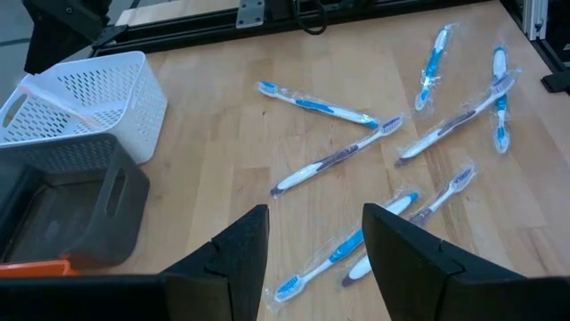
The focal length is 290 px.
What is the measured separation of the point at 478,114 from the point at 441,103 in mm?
45

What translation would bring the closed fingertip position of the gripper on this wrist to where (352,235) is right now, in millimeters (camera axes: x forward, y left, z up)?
(193, -58, -57)

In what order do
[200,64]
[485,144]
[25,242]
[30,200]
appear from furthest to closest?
1. [200,64]
2. [30,200]
3. [25,242]
4. [485,144]

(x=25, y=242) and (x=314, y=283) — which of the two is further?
(x=25, y=242)

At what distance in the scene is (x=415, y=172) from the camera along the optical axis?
32.9 centimetres

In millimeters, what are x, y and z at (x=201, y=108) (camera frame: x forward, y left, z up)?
(447, 133, 85)

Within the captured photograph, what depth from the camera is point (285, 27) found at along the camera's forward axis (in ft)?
1.675

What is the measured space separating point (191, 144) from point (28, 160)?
20.8 cm

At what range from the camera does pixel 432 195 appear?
1.023ft

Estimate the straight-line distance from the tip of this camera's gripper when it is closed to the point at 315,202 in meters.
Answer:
0.224

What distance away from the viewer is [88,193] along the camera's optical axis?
0.395 meters

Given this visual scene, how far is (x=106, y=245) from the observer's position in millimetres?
299

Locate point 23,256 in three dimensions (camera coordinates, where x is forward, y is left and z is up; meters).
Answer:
(0.360, 0.332, -0.117)

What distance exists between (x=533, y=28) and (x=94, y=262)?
2.099 feet

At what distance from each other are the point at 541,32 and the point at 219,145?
48.3 cm

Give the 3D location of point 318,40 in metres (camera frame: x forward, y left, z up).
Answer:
(0.487, -0.053, 0.208)

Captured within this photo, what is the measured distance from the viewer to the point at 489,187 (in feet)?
1.004

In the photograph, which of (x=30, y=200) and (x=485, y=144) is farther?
(x=30, y=200)

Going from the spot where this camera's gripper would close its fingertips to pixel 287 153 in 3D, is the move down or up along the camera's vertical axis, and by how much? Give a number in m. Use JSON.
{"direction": "up", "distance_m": 0.031}

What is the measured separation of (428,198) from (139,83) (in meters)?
0.384

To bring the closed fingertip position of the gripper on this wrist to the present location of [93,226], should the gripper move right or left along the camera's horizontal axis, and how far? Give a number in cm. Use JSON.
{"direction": "left", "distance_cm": 19.9}

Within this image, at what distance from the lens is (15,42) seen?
8.218 feet

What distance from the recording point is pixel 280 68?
46.6cm

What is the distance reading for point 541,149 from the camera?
0.319m

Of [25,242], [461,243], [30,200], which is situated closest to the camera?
[461,243]

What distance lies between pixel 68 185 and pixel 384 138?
17.40 inches
